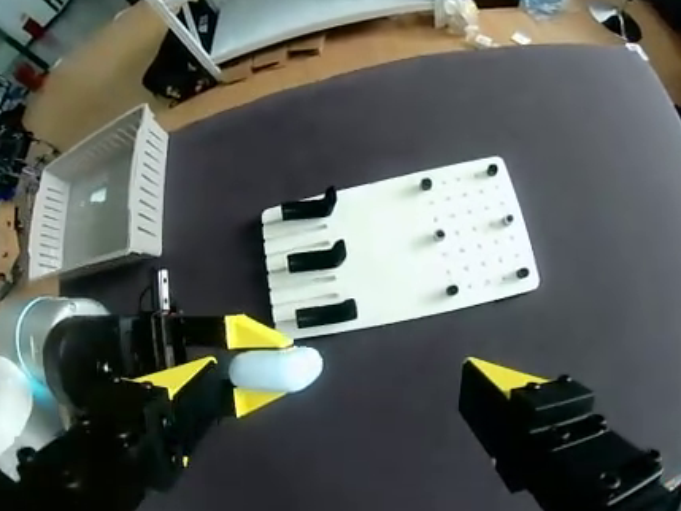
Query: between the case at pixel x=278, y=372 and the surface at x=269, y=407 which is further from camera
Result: The surface at x=269, y=407.
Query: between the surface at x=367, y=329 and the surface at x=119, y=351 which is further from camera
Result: The surface at x=367, y=329.
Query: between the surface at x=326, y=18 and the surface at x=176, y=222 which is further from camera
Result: The surface at x=326, y=18.
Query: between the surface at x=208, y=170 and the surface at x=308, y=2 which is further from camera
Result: The surface at x=308, y=2.
